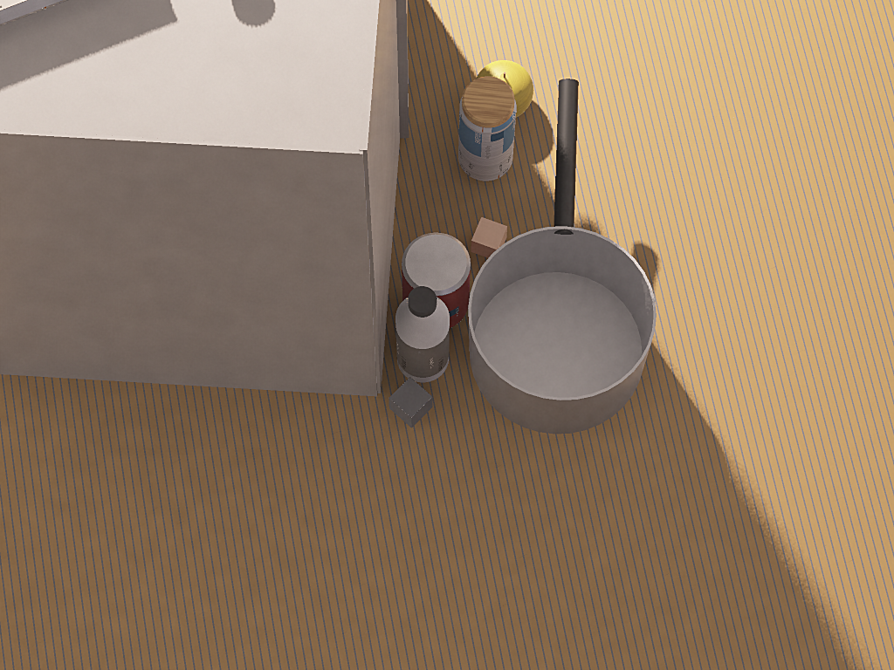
Depth reading at the can located at (439, 271), in feet? Leave out the unit.
8
Please report the distance between the lens and the pot located at (560, 313). Measure in feet. Leave out the unit.
9
Give the depth of the point at (700, 667) relative to the camera. Measure in feet. Leave out the unit.
8
depth of the point at (491, 538)
Measure in feet. Leave out the unit.
8
depth of the block located at (410, 402)
Measure in feet. Leave out the unit.
8
